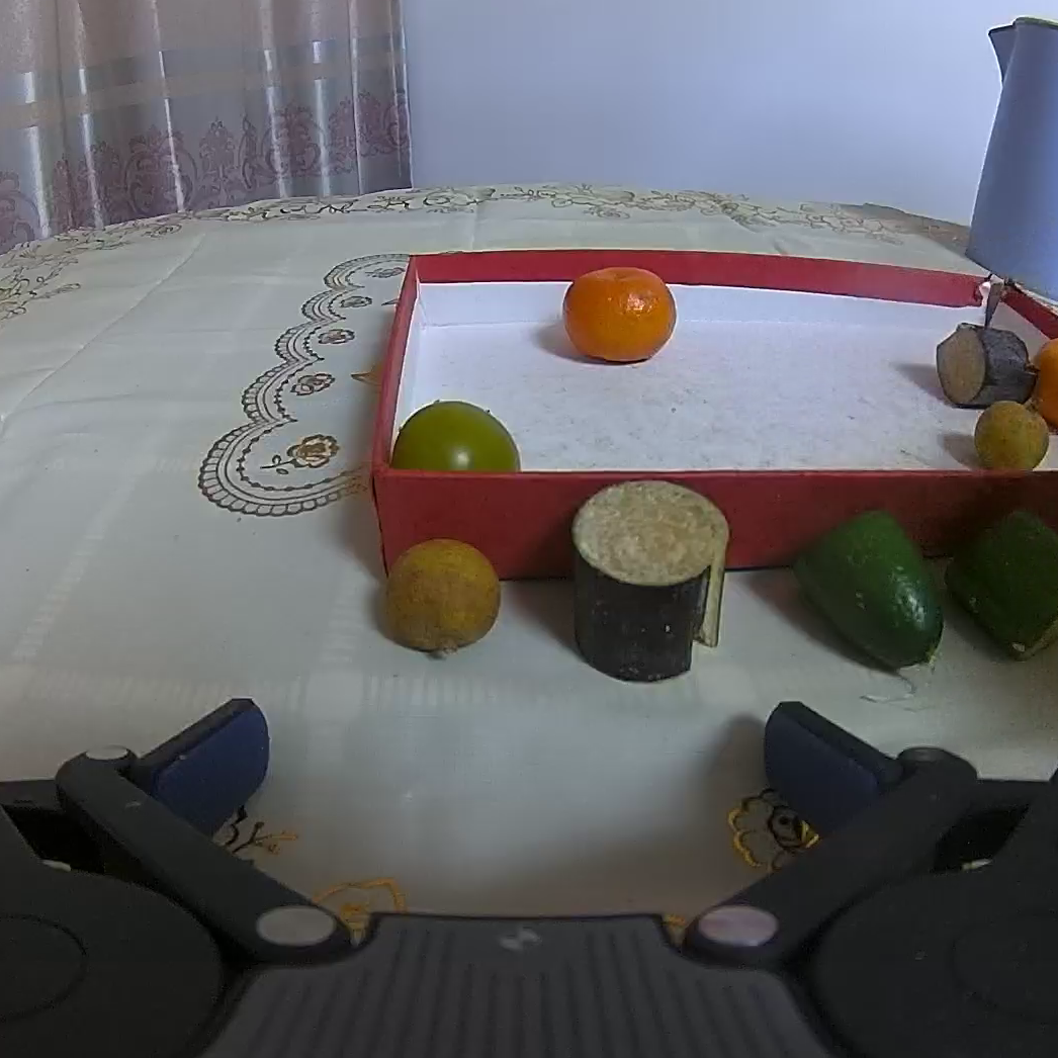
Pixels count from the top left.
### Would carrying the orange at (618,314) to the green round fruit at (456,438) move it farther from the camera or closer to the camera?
closer

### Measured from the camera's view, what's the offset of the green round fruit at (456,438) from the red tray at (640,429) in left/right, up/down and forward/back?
59 mm left, 11 mm down, 66 mm back

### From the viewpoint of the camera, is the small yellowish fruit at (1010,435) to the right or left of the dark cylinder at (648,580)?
right

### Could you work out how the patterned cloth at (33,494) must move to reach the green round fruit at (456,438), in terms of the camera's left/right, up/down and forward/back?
161 mm right, 11 mm up, 41 mm back

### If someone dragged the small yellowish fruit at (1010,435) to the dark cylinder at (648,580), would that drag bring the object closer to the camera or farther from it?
closer

